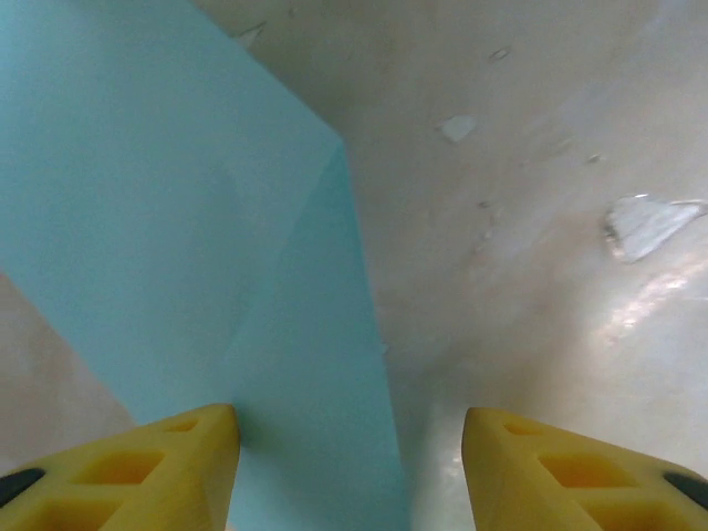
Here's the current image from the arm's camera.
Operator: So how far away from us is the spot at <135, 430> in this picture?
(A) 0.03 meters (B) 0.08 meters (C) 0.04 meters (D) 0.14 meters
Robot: (B) 0.08 meters
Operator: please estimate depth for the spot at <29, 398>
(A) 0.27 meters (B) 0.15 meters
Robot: (B) 0.15 meters
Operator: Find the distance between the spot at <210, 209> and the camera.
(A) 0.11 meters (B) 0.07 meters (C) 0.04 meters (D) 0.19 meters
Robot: (A) 0.11 meters
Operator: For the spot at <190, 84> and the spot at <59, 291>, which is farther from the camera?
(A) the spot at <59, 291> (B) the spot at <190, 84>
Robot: (A) the spot at <59, 291>
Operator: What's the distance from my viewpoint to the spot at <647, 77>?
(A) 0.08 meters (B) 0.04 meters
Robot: (A) 0.08 meters
